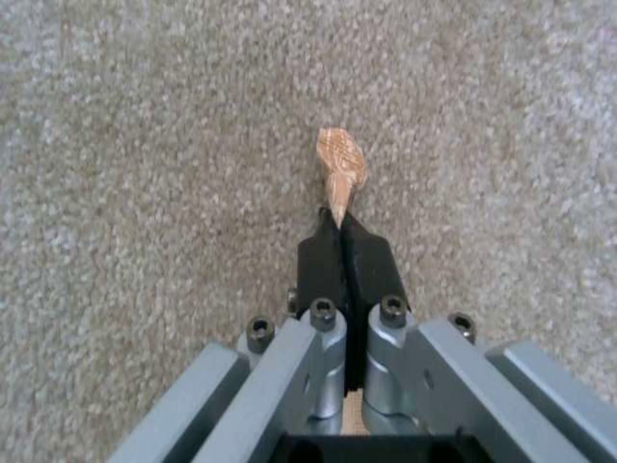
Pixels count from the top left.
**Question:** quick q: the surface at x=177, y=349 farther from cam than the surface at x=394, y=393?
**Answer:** yes

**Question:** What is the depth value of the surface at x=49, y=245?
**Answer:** roughly 12.3 cm

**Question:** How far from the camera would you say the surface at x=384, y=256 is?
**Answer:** roughly 11.0 cm

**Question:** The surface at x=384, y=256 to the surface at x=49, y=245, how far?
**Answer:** roughly 13.0 cm

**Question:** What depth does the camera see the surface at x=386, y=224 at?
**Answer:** roughly 12.9 cm

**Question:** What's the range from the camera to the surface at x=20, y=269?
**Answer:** roughly 12.2 cm

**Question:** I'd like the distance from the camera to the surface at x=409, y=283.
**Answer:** roughly 12.7 cm

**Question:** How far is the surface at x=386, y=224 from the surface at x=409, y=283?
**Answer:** roughly 2.0 cm

